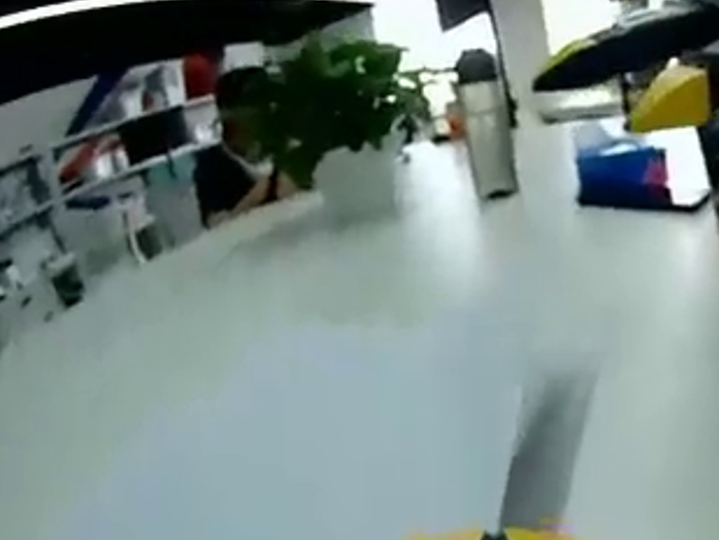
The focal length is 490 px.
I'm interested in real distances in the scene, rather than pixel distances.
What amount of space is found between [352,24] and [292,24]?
2.921 feet

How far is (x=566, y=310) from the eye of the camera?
1.101 feet

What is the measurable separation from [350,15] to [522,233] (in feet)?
20.996

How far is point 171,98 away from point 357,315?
19.359ft

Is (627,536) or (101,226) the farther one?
(101,226)

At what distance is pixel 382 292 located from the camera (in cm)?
48.0

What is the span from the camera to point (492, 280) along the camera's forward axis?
1.419ft

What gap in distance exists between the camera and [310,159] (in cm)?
78.5

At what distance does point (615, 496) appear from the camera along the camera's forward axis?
0.169m

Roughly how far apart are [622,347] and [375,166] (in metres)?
0.595

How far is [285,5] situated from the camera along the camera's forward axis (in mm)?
5828

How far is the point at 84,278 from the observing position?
265.4cm

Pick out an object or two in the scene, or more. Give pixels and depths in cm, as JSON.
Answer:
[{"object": "bench", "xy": [650, 315], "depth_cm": 29.3}]

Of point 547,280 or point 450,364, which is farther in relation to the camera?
point 547,280

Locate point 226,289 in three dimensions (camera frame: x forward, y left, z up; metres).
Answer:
(0.676, 0.188, -0.024)

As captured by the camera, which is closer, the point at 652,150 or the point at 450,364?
the point at 450,364

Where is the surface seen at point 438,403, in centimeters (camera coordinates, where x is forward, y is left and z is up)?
(27.2, -4.4, -7.6)

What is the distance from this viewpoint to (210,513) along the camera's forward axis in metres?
0.236
